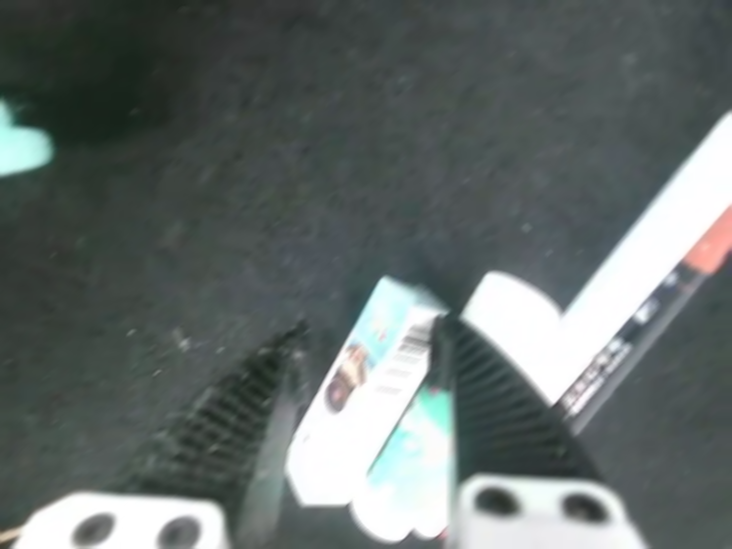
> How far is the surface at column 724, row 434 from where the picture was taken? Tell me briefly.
That's 14.9 cm.
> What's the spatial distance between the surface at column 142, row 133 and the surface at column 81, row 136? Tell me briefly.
My estimate is 1.4 cm.
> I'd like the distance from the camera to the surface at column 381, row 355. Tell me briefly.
Roughly 12.6 cm.
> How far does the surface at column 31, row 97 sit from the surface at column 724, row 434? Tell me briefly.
Around 19.8 cm, point to point.
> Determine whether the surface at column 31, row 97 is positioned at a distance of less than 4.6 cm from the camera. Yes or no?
No
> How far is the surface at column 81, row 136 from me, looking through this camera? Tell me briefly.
The depth is 11.6 cm.
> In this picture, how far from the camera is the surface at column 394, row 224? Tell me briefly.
12.3 cm, roughly.
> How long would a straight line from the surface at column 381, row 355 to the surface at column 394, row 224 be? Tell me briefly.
3.2 cm or so.
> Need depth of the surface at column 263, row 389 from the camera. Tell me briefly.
10.6 cm or so.
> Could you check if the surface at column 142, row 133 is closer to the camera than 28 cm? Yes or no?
Yes
